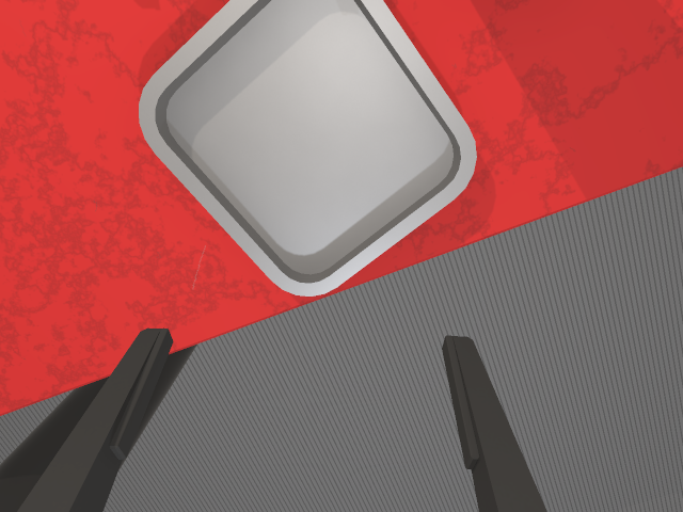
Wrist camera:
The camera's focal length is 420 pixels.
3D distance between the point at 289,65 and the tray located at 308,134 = 3.4 centimeters
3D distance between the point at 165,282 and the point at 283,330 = 98.0 centimeters
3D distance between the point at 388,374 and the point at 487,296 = 36.5 centimeters
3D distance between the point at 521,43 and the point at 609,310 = 122.0 centimeters
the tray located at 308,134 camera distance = 21.6 centimeters
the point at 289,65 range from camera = 20.6 centimeters
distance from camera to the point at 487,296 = 117.5 centimeters
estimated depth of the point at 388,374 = 124.9 centimeters
